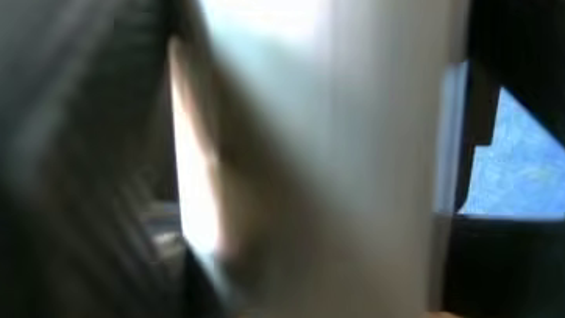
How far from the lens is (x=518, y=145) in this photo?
0.55 meters

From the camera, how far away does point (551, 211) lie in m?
0.46

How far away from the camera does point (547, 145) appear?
0.52 metres

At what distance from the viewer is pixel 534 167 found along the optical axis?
510 millimetres

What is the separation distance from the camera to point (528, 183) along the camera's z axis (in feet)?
1.65
